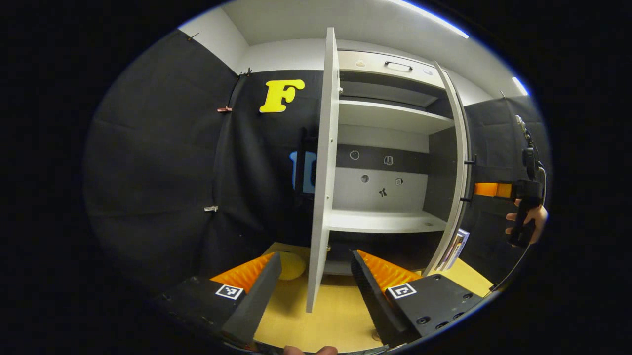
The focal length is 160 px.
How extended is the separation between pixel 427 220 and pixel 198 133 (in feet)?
3.960

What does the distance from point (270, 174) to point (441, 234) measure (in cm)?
96.2

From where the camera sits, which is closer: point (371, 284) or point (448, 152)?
point (371, 284)

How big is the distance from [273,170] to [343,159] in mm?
445

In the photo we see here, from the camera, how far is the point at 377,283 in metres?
0.080

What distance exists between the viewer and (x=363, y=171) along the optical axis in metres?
0.714

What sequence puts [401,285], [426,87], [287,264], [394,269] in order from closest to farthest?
[401,285]
[394,269]
[426,87]
[287,264]

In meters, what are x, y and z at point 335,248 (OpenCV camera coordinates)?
(0.087, 0.342, 0.630)

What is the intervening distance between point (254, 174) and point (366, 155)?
67.0 centimetres

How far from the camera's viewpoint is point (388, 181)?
69.9cm

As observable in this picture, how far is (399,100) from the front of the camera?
608mm

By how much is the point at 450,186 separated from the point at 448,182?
0.025 meters

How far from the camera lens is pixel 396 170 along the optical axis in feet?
2.261

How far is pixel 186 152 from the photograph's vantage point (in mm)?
598

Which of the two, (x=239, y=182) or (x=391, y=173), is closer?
(x=391, y=173)

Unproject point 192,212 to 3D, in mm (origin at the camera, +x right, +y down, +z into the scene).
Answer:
(-670, 202, 653)

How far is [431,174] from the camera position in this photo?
0.627 meters

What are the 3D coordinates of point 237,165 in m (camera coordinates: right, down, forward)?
(-0.496, -0.105, 0.923)

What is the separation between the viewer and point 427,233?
546 mm

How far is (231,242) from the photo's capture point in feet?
3.062

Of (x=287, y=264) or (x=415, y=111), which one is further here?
(x=287, y=264)

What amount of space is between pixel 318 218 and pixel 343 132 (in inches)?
23.80

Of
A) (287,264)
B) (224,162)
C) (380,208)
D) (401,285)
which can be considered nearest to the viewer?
(401,285)
